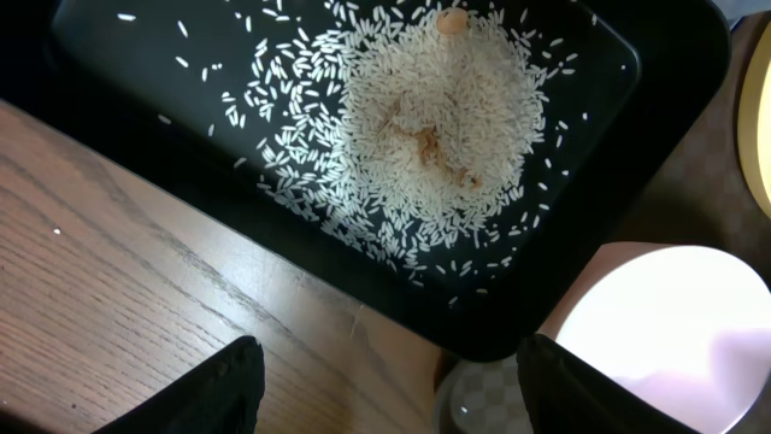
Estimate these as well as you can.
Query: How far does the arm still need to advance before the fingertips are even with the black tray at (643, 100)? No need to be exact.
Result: Approx. 5 in
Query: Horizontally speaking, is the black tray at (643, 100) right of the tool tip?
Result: Yep
